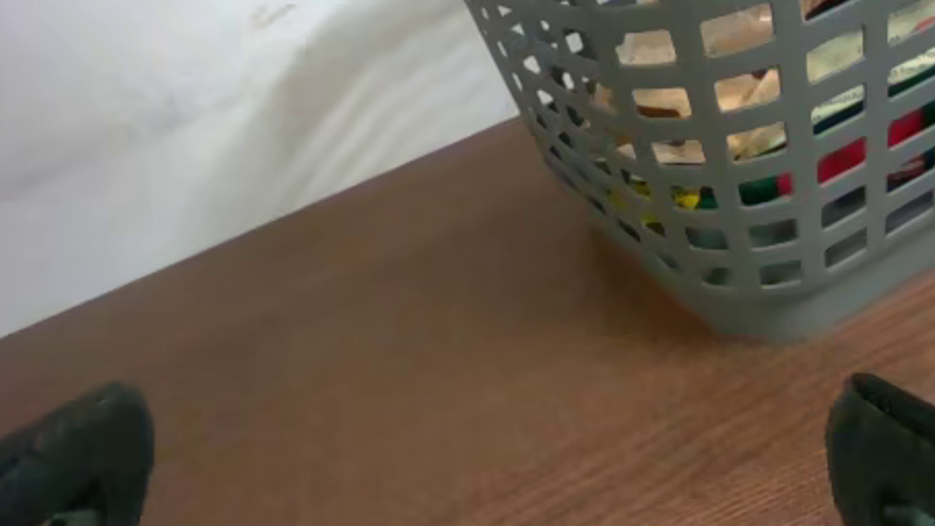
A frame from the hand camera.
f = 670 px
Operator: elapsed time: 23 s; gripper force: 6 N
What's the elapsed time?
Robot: 23 s
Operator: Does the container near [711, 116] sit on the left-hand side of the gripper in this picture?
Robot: no
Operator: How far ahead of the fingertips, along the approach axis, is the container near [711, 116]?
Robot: Only counting the approach direction, the container near [711, 116] is forward of the fingertip plane by 14.7 centimeters.
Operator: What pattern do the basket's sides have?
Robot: A grid of rounded rectangular holes
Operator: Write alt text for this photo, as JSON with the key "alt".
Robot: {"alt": "A grey plastic basket of colourful items on a brown wooden surface, with two dark gripper fingertips at the lower corners."}
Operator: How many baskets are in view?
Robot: There is one basket in view.
